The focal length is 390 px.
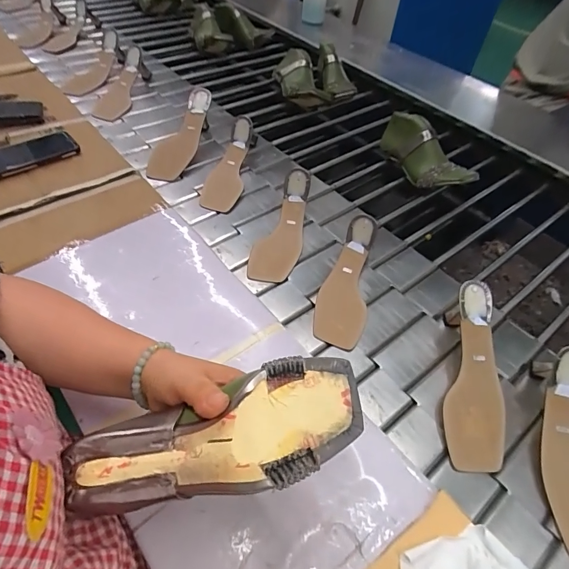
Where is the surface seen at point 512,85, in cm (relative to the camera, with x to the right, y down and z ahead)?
(66.8, -58.3, 113.1)

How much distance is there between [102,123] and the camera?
845mm

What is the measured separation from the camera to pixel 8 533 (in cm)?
19.2

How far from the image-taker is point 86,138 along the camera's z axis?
71.8cm

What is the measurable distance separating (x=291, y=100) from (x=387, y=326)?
0.657m

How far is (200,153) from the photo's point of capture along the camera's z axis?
792 mm

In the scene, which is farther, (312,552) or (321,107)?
(321,107)

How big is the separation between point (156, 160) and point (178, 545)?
667 mm

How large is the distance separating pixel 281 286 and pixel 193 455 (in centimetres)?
35.4

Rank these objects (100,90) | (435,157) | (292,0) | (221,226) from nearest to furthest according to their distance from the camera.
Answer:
(221,226) → (435,157) → (100,90) → (292,0)

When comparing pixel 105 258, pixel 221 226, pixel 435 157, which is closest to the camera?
pixel 105 258

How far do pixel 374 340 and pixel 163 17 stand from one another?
4.006 feet

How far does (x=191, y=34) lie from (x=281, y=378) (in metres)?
1.174

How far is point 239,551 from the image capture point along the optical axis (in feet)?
1.122

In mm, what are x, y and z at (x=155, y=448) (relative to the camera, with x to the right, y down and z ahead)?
(-92, 117, 276)

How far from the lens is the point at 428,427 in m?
0.472

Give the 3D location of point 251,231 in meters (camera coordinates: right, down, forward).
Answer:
(-0.057, -0.091, 0.663)

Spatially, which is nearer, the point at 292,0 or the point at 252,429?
the point at 252,429

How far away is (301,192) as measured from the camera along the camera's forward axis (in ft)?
2.278

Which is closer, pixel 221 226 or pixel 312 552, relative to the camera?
pixel 312 552

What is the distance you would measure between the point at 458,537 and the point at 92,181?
0.684m

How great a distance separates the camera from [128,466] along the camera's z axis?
0.273m

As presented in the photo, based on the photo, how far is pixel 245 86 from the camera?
3.667 ft
